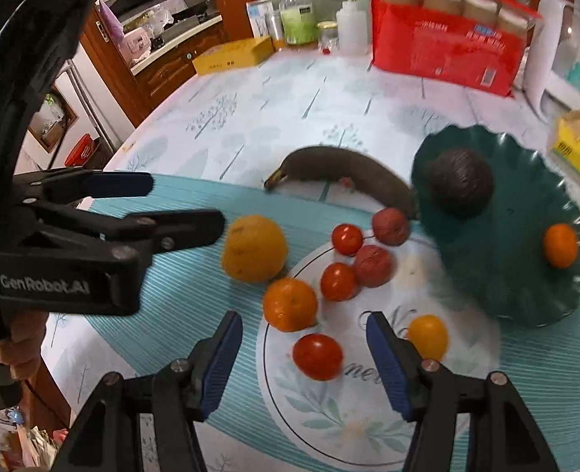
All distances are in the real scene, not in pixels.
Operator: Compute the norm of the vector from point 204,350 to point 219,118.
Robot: 37.3 centimeters.
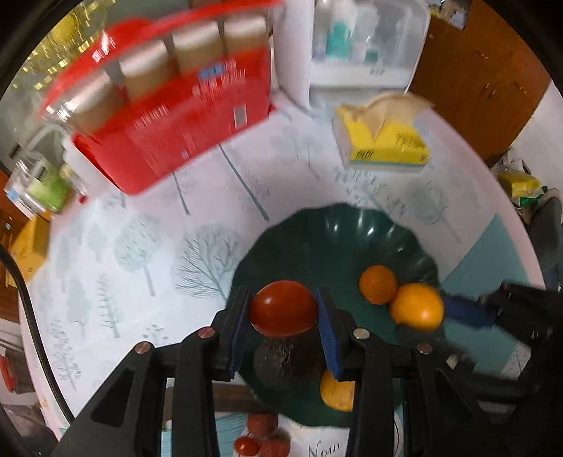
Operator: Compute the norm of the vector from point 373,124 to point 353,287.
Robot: 20.8 centimeters.
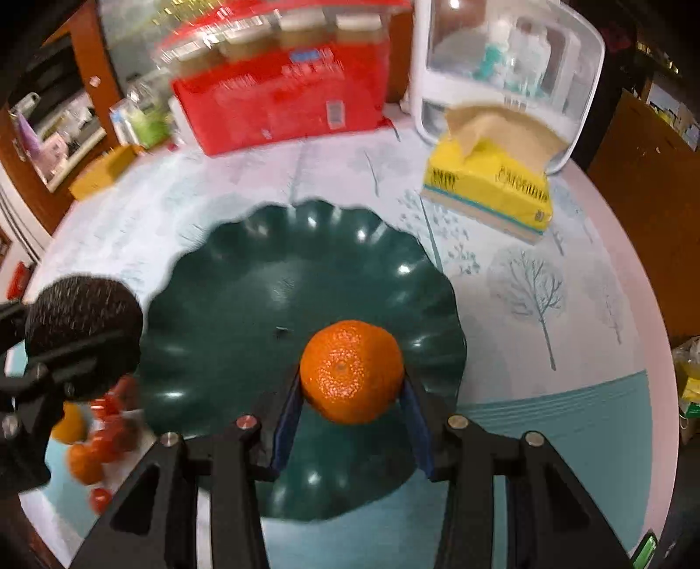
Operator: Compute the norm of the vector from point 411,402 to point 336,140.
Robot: 35.4 centimeters.
